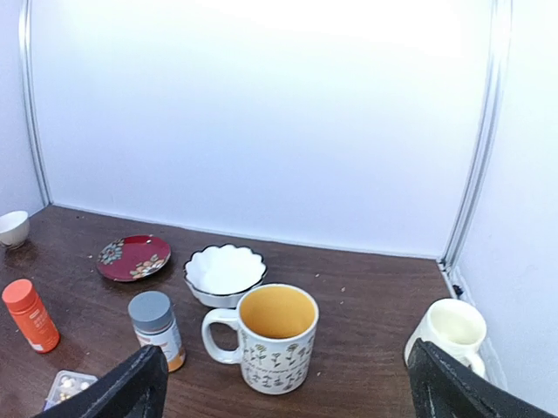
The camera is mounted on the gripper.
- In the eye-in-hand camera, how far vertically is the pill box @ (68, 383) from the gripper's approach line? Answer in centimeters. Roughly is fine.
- Down: 24 centimeters
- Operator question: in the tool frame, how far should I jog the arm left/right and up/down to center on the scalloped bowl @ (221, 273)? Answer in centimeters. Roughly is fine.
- Left: 11 centimeters, down: 23 centimeters
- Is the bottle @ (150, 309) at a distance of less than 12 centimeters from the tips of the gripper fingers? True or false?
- False
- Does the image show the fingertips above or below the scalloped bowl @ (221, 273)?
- Below
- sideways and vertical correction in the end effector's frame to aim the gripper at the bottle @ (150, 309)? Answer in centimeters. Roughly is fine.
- Left: 15 centimeters, down: 14 centimeters
